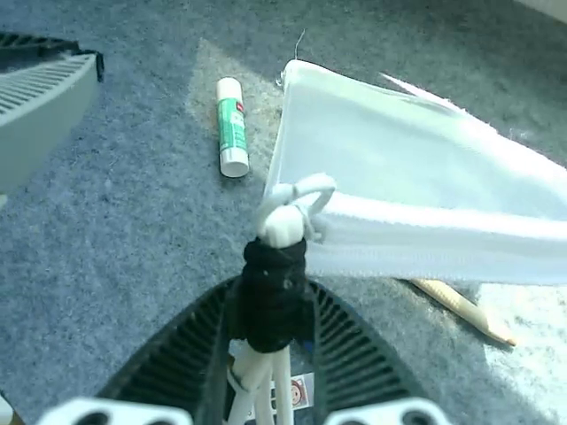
Question: the green-and-white glue stick at pixel (231,127), width
[cm] Number only.
Answer: 1.9

Question: Where along the depth axis is the bench at pixel (116,265), counting from the camera in cm? Number only.
Answer: 25.9

Question: depth of the green-and-white glue stick at pixel (231,127)
[cm] Number only.
Answer: 28.8

